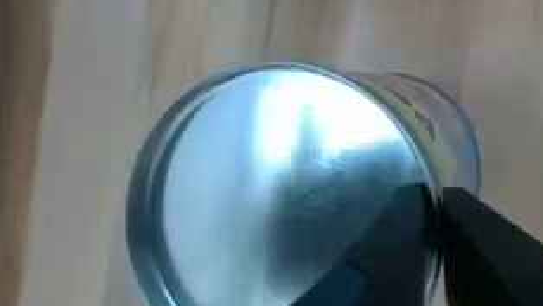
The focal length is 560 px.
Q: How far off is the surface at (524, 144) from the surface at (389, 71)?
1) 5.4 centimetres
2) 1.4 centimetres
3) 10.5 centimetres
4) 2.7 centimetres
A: 1
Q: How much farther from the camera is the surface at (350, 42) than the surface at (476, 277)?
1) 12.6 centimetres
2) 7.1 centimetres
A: 1
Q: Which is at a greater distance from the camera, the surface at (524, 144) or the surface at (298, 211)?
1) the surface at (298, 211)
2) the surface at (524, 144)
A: 2
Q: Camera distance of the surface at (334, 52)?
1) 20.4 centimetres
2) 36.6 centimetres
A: 1
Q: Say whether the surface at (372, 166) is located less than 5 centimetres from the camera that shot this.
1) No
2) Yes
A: 1
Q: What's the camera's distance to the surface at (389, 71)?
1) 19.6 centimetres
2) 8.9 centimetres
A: 1
